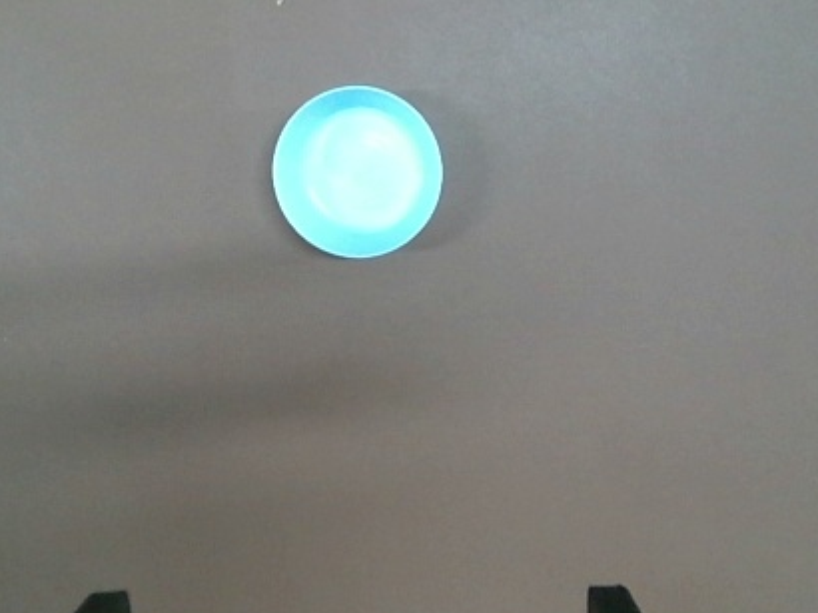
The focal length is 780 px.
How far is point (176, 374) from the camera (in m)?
0.630
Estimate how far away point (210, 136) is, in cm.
58.6
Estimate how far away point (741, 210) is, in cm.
58.4
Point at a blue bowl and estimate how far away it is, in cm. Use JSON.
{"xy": [356, 154], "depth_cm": 57.8}
